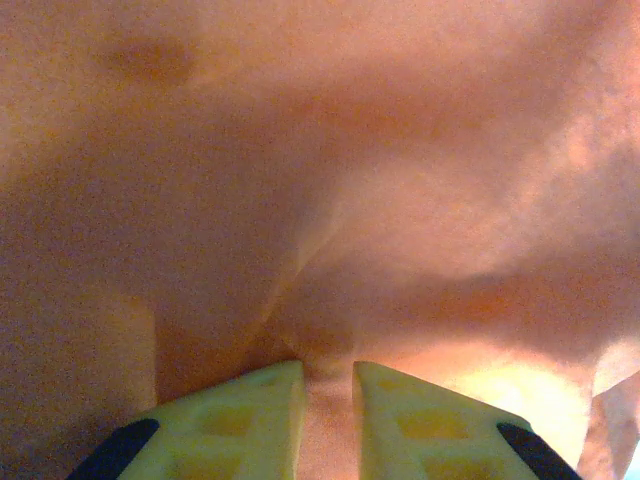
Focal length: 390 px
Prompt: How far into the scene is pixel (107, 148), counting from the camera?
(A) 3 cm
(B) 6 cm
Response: B

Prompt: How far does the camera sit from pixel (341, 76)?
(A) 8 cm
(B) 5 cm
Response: A

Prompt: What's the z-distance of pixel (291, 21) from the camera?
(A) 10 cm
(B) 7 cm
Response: B

